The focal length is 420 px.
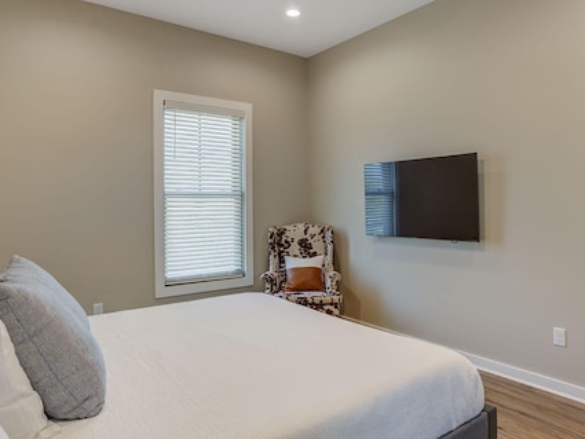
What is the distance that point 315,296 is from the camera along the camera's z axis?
396 centimetres

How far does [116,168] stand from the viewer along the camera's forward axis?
3763mm

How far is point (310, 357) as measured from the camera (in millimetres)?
1913

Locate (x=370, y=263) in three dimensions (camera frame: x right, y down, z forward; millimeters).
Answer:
(798, 439, 4223)

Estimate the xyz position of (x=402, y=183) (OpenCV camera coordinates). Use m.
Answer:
(1.00, -0.33, 3.75)

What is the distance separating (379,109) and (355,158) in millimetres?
561

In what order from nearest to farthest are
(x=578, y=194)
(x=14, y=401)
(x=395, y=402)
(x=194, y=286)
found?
(x=14, y=401), (x=395, y=402), (x=578, y=194), (x=194, y=286)

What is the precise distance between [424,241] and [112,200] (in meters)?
2.77

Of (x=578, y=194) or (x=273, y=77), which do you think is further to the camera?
(x=273, y=77)

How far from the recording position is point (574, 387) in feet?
9.02

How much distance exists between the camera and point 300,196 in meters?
4.90

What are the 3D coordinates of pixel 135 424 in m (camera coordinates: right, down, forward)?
(-0.49, 0.65, 1.38)

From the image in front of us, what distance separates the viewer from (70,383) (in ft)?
4.60

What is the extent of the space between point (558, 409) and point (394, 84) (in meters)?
2.87

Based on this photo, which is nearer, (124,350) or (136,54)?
(124,350)

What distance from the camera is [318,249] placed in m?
4.63

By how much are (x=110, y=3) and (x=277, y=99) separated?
1.83m

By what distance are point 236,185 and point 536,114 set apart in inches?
111

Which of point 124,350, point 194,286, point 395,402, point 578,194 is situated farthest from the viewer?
point 194,286

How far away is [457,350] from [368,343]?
1.78 m

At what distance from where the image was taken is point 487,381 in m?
3.08

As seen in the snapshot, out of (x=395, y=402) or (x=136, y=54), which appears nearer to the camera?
(x=395, y=402)

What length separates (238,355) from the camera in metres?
1.97
